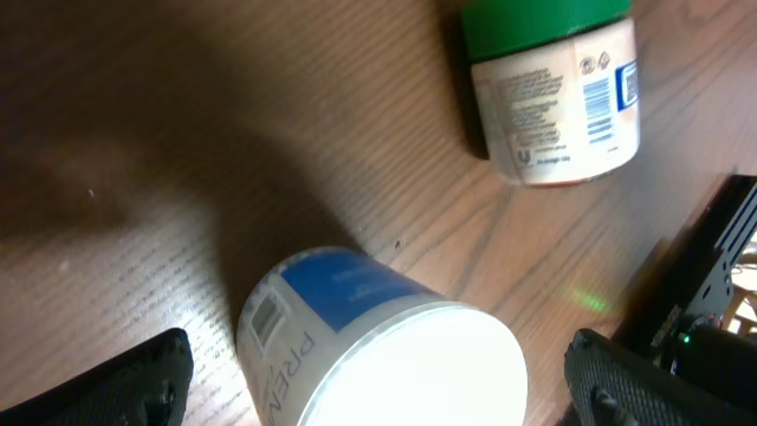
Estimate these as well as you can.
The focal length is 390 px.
* **the jar at <550, 46> L/R of the jaws:** right
* **Vertical direction from the gripper axis to the jar at <550, 46> in wrist view:** up
